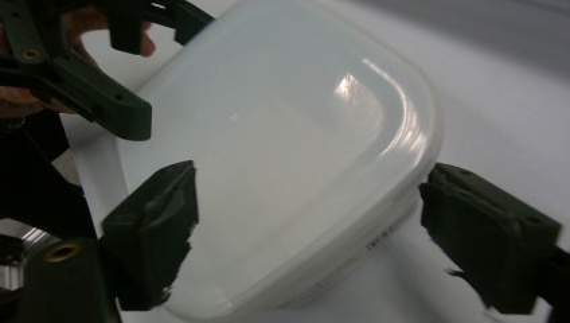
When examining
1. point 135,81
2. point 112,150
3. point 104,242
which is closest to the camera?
point 104,242

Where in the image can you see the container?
(282,155)

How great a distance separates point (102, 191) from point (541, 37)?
303 mm

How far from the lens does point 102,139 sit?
0.809 ft

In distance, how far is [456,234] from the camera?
0.08 metres

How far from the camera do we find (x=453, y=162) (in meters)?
0.15

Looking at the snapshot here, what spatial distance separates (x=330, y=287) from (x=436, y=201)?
0.243 ft

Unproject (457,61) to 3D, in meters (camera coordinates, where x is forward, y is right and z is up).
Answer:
(0.177, 0.105, 0.061)

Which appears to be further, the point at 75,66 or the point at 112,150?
the point at 112,150

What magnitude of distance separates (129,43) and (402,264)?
0.21 meters

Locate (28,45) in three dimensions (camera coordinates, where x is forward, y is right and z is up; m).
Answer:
(0.117, -0.103, 0.047)

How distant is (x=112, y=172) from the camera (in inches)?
8.84

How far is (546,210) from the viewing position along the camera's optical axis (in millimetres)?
128

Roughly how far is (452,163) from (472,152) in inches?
0.45

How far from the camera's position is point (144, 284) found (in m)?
0.06

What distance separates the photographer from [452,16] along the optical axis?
0.635 feet

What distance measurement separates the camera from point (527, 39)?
0.17 meters

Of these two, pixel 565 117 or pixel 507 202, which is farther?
pixel 565 117
